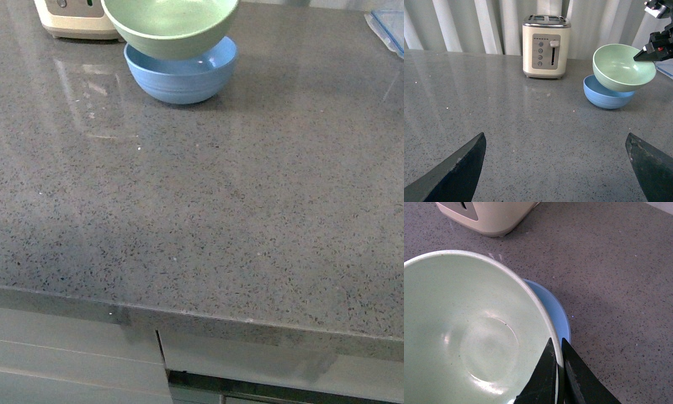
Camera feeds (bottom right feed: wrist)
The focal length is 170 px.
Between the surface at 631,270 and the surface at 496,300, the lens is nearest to the surface at 496,300.
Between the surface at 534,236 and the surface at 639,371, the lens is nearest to the surface at 639,371.
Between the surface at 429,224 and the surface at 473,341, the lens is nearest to the surface at 473,341.
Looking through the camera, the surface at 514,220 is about 10 inches away.
